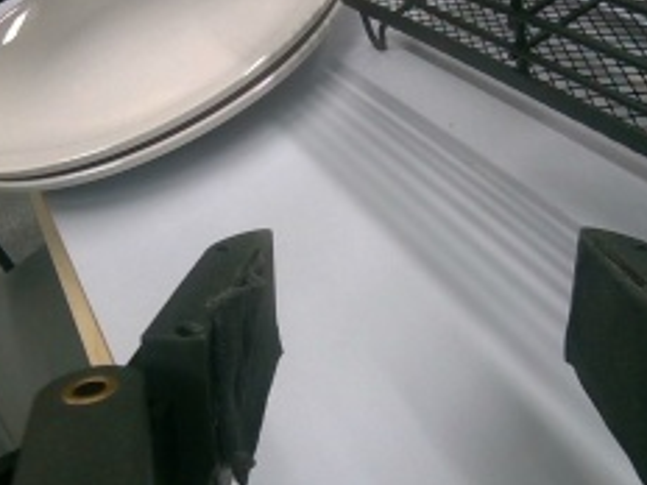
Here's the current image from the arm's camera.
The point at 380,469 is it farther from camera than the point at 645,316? yes
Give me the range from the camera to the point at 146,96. about 10.3 inches
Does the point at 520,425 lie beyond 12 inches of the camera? no
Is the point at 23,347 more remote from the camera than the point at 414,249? yes
